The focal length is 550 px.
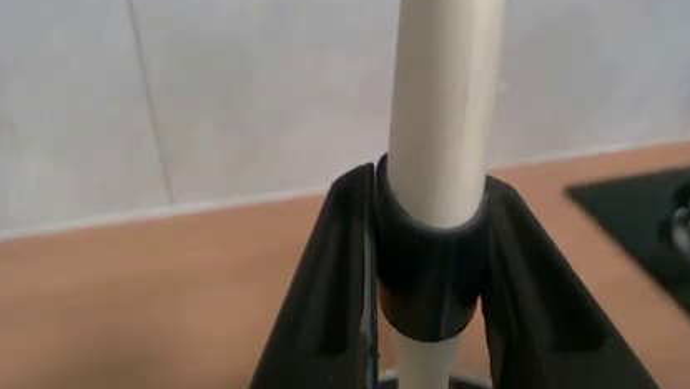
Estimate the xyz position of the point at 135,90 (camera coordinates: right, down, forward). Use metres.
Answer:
(-0.226, -0.114, 0.611)

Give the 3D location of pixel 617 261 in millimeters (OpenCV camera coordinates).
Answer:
(302, 73, 573)

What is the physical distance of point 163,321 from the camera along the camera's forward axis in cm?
53.5

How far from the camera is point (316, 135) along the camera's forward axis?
0.714 metres

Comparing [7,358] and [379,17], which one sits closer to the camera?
[7,358]

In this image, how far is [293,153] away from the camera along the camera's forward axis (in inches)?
28.30

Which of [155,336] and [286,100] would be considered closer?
[155,336]

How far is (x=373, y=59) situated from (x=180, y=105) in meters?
0.234

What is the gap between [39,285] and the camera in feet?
1.852

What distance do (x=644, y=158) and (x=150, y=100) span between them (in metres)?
0.685

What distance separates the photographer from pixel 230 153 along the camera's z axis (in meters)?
0.693

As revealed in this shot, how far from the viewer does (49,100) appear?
1.945 feet

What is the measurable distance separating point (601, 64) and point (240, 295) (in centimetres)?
57.1

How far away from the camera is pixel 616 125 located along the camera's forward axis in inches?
31.55

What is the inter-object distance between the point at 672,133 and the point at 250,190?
646 mm

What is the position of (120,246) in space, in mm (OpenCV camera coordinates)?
(-247, 58, 618)

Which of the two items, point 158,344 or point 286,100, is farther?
point 286,100

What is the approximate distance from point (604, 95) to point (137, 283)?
26.10 inches

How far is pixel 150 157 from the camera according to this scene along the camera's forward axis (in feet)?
2.182

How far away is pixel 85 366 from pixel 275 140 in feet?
1.108

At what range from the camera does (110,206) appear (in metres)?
0.682
